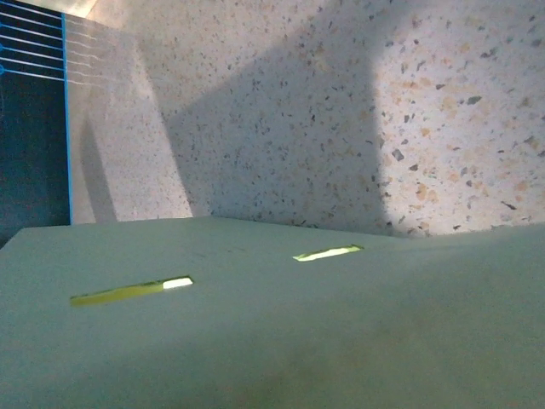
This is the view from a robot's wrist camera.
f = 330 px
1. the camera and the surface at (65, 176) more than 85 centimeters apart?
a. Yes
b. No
b.
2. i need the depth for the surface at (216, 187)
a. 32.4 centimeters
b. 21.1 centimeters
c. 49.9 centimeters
b.
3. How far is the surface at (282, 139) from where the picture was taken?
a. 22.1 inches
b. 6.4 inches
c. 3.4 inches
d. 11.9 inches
b.
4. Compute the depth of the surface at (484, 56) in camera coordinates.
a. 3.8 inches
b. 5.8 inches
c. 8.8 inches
a.
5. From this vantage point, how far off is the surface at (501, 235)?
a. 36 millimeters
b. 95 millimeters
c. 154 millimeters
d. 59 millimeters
b.
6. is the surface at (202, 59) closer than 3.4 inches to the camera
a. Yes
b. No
b.
